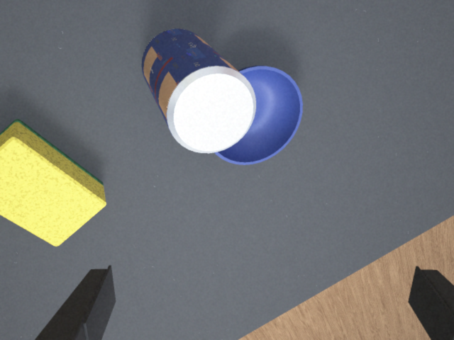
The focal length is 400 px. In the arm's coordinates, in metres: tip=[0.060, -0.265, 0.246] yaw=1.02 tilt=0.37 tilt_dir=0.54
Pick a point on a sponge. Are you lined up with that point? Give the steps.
Sponge: pixel (45, 185)
Where the gripper would land: (127, 33)
Offset right in the image ~ -0.092 m
Offset up in the image ~ -0.116 m
Image right, in the arm's axes = (cos(yaw), sin(yaw)) = (cos(1.02), sin(1.02)) = (0.523, 0.852)
Image up, in the arm's axes = (-sin(yaw), cos(yaw)) = (-0.852, 0.523)
Move = offset right * image right + offset up * image up = -0.092 * (0.523, 0.852) + (-0.116) * (-0.852, 0.523) = (0.051, -0.139) m
Target = tip + move = (0.060, -0.265) + (0.051, -0.139) = (0.111, -0.404) m
Distance to move = sqrt(0.051**2 + (-0.139)**2) = 0.148 m
Lined up (within 0.02 m)? 0.148 >= 0.02, so no
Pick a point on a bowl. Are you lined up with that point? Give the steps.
Bowl: pixel (269, 116)
Where the gripper would land: (127, 33)
Offset right in the image ~ 0.139 m
Offset up in the image ~ -0.096 m
Image right, in the arm's axes = (cos(yaw), sin(yaw)) = (cos(1.02), sin(1.02)) = (0.523, 0.852)
Image up, in the arm's axes = (-sin(yaw), cos(yaw)) = (-0.852, 0.523)
Move = offset right * image right + offset up * image up = 0.139 * (0.523, 0.852) + (-0.096) * (-0.852, 0.523) = (0.154, 0.068) m
Target = tip + move = (0.060, -0.265) + (0.154, 0.068) = (0.214, -0.197) m
Distance to move = sqrt(0.154**2 + 0.068**2) = 0.168 m
Lined up (within 0.02 m)? 0.168 >= 0.02, so no
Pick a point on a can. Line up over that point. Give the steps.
Can: pixel (198, 91)
Where the gripper would land: (127, 33)
Offset right in the image ~ 0.030 m
Offset up in the image ~ -0.013 m
Image right, in the arm's axes = (cos(yaw), sin(yaw)) = (cos(1.02), sin(1.02)) = (0.523, 0.852)
Image up, in the arm's axes = (-sin(yaw), cos(yaw)) = (-0.852, 0.523)
Move = offset right * image right + offset up * image up = 0.030 * (0.523, 0.852) + (-0.013) * (-0.852, 0.523) = (0.027, 0.019) m
Target = tip + move = (0.060, -0.265) + (0.027, 0.019) = (0.087, -0.246) m
Distance to move = sqrt(0.027**2 + 0.019**2) = 0.033 m
Lined up to begin with (within 0.02 m)? 0.033 >= 0.02, so no
